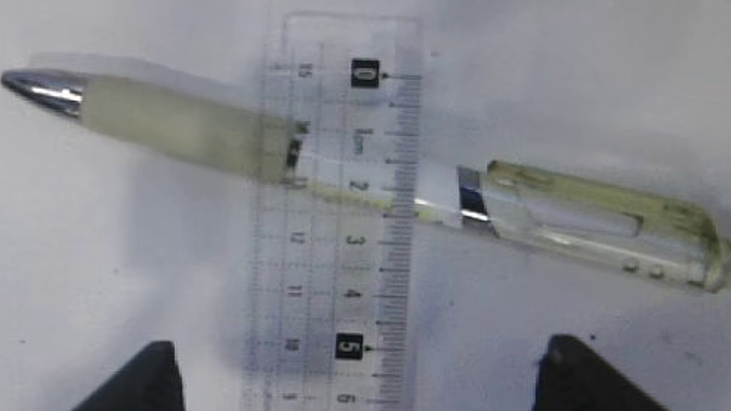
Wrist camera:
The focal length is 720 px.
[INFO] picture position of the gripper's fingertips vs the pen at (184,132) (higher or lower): lower
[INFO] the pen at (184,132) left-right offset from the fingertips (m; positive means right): -0.031
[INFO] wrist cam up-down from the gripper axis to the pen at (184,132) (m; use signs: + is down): -0.030
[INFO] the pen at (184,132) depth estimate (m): 0.134
